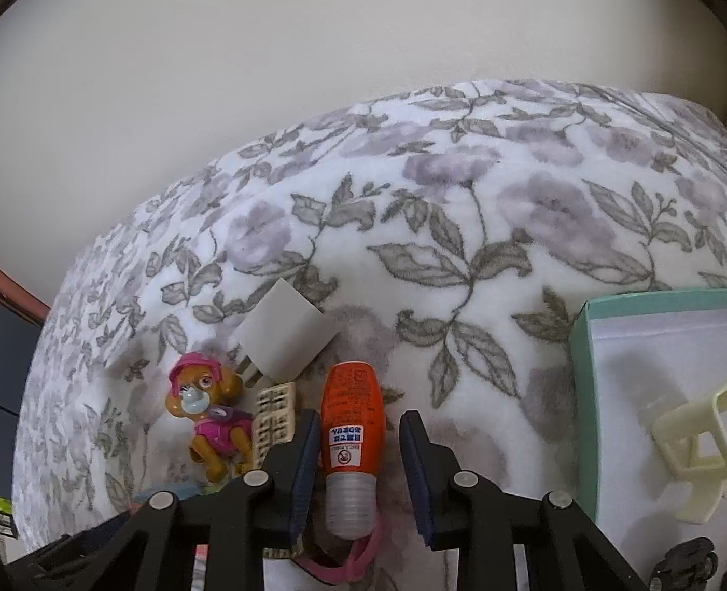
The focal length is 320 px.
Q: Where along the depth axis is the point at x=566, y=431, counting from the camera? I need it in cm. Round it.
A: Looking through the camera, the point at x=566, y=431 is about 11 cm away.
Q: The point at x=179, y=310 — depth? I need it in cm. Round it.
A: The estimated depth of the point at x=179, y=310 from the camera is 23 cm.
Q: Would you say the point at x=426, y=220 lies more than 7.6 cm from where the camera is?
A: Yes.
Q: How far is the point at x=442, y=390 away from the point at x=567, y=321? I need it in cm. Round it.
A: A straight line from the point at x=442, y=390 to the point at x=567, y=321 would be 7 cm long.
